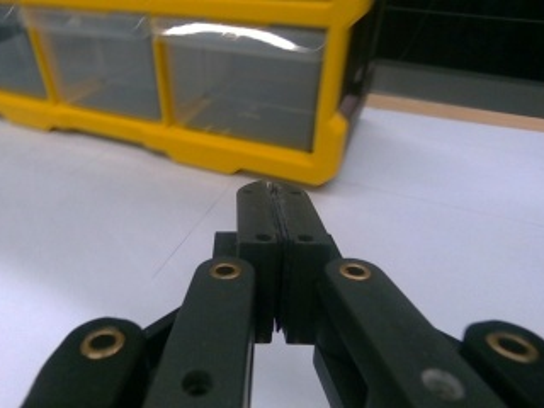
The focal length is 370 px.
Which has the larger depth value, pixel [80, 252] or pixel [322, 351]?

pixel [80, 252]

Which has the larger depth value, pixel [179, 182] or pixel [481, 274]?

pixel [179, 182]

Which has the larger depth value, pixel [522, 140] or pixel [225, 179]?

pixel [522, 140]

Is pixel [427, 260] at less than 0.15 meters from the camera? Yes or no?

No.

If you stretched a string from pixel [225, 179] straight to pixel [179, 182], how long would it be? (Unit: m)

0.035

I'd like to know the distance between pixel [481, 274] and pixel [427, 260]. (Unit: m)

0.028

How far from pixel [322, 351] is pixel [522, 140]? (Unit: m)

0.342

